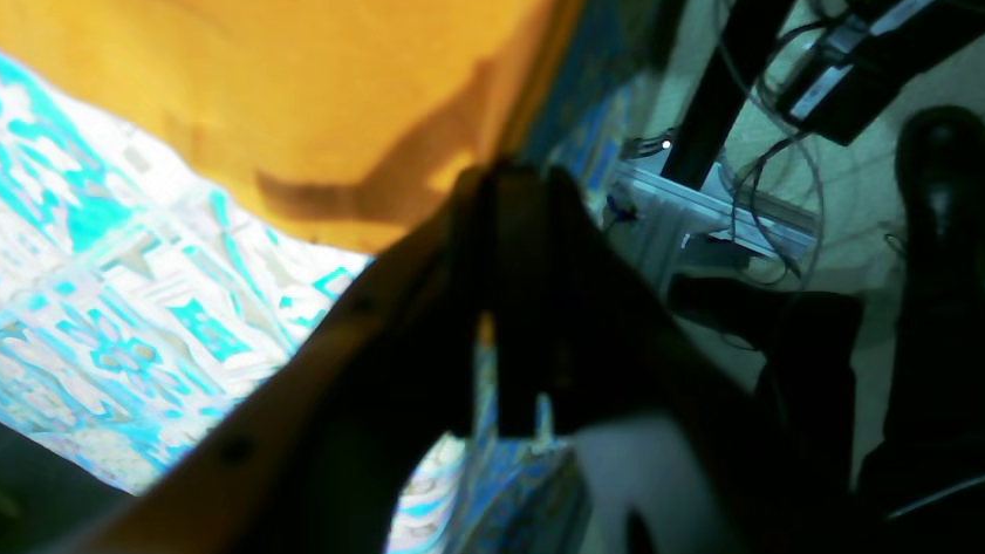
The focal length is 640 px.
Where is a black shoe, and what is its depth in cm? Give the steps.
Location: (952, 165)
Edges: (941, 276), (958, 107)
Span in pixels = sqrt((958 - 941)^2 + (276 - 107)^2) = 170 px
Real span ≈ 20.6 cm
Distance from the camera = focal length * real span / span in pixels = 640 * 20.6 / 170 = 77.6 cm
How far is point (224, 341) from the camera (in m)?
0.230
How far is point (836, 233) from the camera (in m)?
0.928
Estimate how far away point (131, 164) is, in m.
0.179
